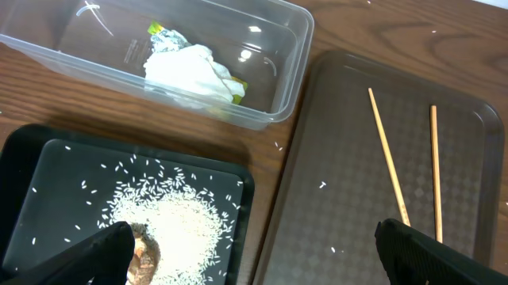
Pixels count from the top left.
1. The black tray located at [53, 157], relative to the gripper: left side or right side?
Left, as far as I can tell.
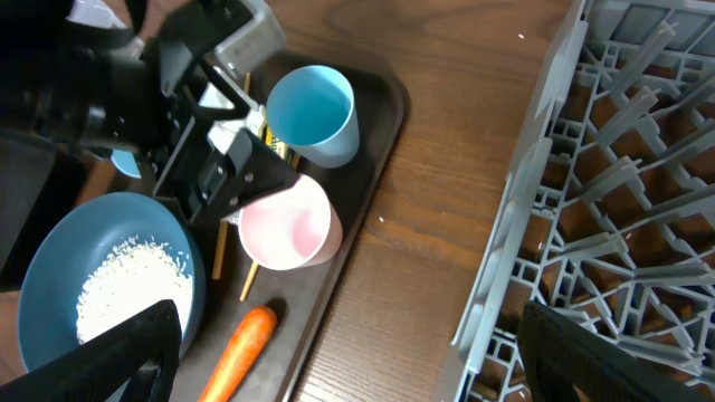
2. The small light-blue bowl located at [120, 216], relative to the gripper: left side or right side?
Left, as far as I can tell.
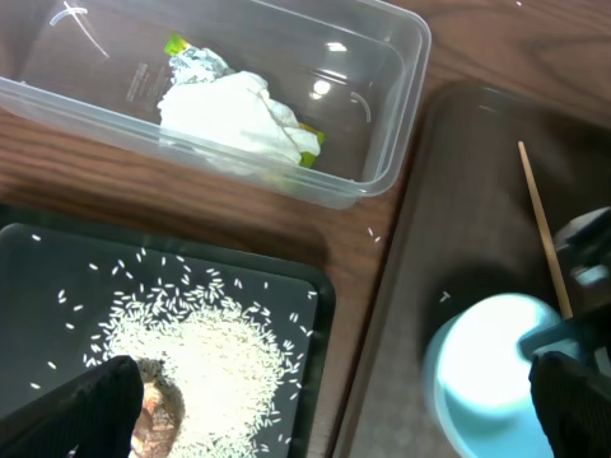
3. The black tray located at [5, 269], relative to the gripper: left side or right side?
Left, as far as I can tell.
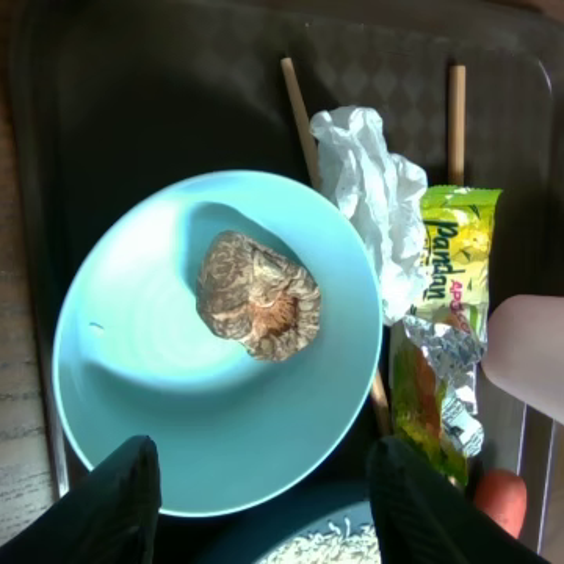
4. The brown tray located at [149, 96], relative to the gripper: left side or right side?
Left, as far as I can tell.
